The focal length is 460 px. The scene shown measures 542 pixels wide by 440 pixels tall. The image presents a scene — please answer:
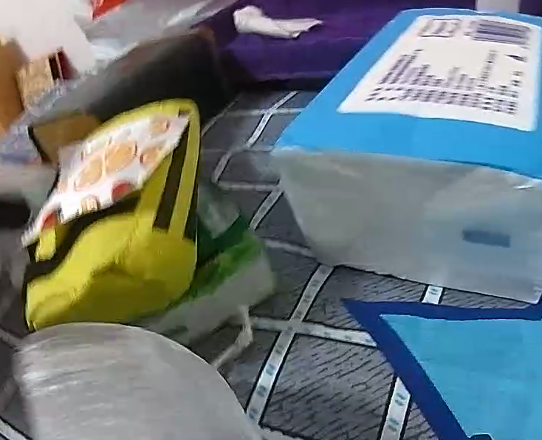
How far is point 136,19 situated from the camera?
51.0 centimetres

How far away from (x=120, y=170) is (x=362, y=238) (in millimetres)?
86

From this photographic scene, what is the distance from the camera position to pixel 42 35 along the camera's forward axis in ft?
2.788

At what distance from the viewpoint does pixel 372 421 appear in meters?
0.119

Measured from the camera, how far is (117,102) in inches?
9.70

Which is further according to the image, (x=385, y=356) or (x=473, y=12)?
(x=473, y=12)

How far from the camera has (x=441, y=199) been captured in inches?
4.99

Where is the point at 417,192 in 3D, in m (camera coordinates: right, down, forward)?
(0.043, -0.009, 0.130)

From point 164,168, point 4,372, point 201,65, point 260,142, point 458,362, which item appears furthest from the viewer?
point 201,65

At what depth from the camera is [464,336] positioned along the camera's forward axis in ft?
0.431

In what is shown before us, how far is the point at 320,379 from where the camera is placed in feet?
0.443

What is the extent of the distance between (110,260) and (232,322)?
58mm

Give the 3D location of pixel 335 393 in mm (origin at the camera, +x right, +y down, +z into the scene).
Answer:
(19, 52, 130)

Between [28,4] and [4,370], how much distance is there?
3.010ft

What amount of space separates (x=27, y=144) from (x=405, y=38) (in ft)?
1.344

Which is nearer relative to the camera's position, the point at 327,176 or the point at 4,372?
the point at 327,176

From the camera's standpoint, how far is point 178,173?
5.79 inches

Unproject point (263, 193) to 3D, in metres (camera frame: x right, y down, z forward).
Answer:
(-0.004, -0.013, 0.225)

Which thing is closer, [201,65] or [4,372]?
[4,372]

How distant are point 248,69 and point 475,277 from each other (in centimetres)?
23.6

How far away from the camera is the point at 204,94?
1.013ft

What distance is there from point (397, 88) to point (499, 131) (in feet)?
0.142

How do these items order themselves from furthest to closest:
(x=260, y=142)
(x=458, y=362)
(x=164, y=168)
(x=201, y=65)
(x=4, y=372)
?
(x=201, y=65), (x=260, y=142), (x=4, y=372), (x=164, y=168), (x=458, y=362)
